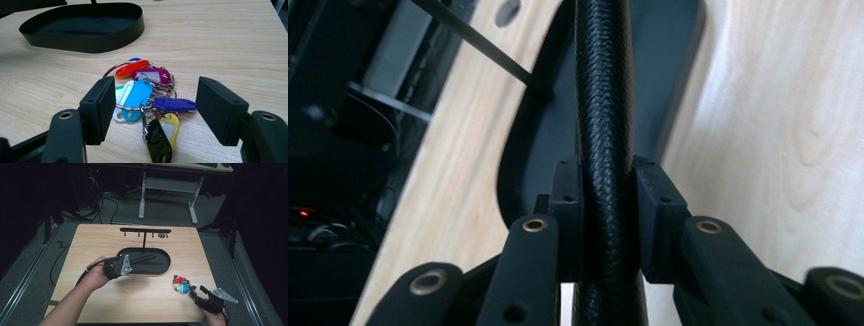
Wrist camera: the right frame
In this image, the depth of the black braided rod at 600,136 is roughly 9.5 centimeters.
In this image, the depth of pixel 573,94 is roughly 31.0 centimeters.
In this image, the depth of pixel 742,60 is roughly 22.9 centimeters.
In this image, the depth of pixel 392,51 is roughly 135.9 centimeters.
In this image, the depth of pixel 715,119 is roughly 22.8 centimeters.
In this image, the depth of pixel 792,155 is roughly 19.6 centimeters.
